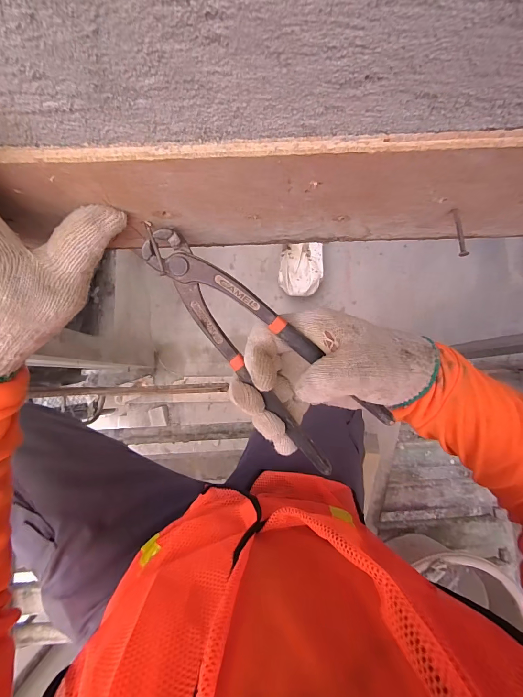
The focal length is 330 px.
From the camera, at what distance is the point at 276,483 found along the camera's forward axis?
0.471 metres

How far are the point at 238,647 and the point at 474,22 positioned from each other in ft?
1.028

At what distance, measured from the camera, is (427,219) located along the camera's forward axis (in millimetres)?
233

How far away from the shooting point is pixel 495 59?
12.4 cm

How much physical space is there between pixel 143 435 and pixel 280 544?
2.010 feet

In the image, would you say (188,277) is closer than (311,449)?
Yes

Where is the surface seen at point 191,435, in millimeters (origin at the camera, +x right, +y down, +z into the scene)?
(-175, 218, 834)

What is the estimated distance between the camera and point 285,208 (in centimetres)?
21.3

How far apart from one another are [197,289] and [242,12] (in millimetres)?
156

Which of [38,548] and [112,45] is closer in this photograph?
[112,45]

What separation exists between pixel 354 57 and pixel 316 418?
0.507 meters

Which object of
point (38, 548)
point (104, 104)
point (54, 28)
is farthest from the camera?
point (38, 548)

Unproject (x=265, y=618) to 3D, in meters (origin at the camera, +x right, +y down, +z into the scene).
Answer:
(0.002, 0.178, 0.220)

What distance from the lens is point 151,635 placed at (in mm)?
228

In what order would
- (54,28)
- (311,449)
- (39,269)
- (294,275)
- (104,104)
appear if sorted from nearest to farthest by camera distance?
1. (54,28)
2. (104,104)
3. (39,269)
4. (311,449)
5. (294,275)

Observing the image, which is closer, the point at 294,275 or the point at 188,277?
the point at 188,277

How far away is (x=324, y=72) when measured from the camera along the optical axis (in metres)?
0.128

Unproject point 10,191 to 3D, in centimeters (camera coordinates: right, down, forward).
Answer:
(-14.2, -8.8, 18.8)

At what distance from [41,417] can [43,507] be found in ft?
0.434

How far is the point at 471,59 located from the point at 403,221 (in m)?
0.116

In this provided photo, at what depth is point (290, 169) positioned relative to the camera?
172 mm

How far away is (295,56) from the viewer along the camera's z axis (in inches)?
4.77

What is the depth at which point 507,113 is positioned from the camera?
151 millimetres
